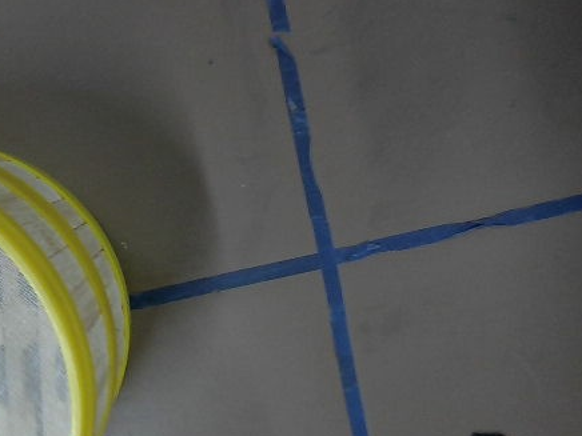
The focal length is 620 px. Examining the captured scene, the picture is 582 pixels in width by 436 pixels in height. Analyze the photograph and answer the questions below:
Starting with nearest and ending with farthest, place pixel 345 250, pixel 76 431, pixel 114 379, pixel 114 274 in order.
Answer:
pixel 76 431
pixel 114 379
pixel 114 274
pixel 345 250

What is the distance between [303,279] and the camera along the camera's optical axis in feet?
1.224

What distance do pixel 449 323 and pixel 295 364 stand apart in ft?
0.317

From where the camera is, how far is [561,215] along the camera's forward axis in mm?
382

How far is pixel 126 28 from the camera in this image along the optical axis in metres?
0.344

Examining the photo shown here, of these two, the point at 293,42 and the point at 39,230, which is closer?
the point at 39,230

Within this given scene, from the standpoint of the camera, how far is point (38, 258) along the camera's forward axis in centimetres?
23.9

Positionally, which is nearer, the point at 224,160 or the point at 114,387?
the point at 114,387

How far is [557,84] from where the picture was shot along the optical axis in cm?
37.2

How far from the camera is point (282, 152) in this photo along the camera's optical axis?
0.362m

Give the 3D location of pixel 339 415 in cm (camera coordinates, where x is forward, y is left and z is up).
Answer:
(38.7, -3.0, -12.3)

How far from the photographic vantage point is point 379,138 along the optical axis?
0.366 m

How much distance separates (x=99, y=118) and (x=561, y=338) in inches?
12.13

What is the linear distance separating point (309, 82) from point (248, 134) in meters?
0.045

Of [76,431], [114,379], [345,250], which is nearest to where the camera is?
[76,431]

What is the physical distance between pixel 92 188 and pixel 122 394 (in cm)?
12.7

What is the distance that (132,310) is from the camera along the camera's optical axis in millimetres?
365

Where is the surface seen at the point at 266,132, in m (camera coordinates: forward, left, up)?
(0.360, 0.014, 0.049)

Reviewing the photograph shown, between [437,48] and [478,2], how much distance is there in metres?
0.034

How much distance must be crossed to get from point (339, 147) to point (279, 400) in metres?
0.159

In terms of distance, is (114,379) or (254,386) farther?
(254,386)

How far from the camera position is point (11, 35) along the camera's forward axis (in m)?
0.337

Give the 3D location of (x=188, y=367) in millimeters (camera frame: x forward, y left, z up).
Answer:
(373, 62, -91)
